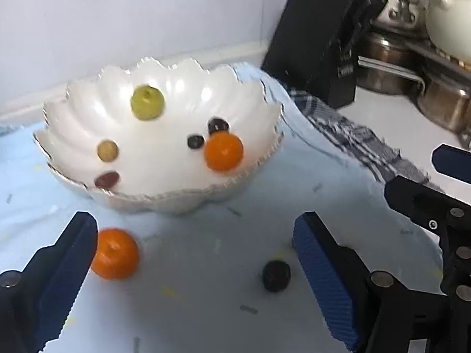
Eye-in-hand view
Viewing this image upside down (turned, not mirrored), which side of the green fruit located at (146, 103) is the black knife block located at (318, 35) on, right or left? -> Left
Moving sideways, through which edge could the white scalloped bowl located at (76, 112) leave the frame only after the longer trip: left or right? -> Right
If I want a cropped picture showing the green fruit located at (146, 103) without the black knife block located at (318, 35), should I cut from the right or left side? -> Right
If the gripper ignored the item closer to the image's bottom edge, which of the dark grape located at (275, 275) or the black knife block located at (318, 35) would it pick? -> The black knife block
